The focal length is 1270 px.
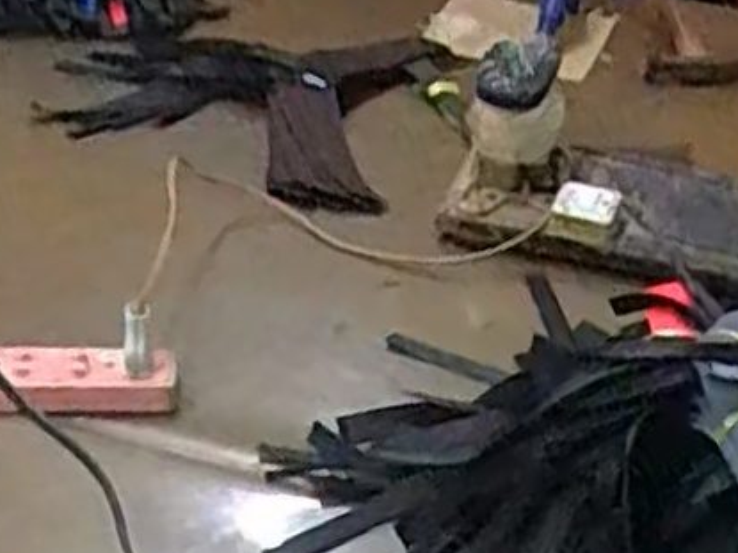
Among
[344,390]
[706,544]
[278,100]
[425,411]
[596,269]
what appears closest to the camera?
[706,544]

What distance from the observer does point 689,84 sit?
1257mm

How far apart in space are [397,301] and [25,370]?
27.3cm

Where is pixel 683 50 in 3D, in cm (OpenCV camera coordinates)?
(32.4, -23.3, 129.9)

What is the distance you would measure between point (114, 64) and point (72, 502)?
590 millimetres

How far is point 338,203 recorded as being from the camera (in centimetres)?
106.1

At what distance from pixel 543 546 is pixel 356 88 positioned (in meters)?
0.59

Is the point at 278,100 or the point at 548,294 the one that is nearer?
the point at 548,294

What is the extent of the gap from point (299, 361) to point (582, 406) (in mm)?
245

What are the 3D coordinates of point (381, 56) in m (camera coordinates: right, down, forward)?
(0.013, -0.207, 1.215)

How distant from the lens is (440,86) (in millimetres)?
1211

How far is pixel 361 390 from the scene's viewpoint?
88.3 centimetres

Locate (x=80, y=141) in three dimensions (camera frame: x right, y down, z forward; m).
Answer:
(-0.253, -0.119, 1.175)

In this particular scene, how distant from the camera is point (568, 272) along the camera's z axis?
0.97 metres

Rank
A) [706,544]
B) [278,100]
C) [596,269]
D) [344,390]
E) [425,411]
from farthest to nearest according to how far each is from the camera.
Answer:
1. [278,100]
2. [596,269]
3. [344,390]
4. [425,411]
5. [706,544]

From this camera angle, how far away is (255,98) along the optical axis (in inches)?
45.75

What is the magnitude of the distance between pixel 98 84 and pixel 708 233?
589 mm

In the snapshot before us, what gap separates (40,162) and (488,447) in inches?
24.18

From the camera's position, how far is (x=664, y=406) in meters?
0.70

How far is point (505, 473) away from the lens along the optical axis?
733 millimetres

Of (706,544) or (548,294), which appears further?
(548,294)

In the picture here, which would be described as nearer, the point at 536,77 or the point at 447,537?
the point at 447,537

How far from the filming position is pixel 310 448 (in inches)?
31.12
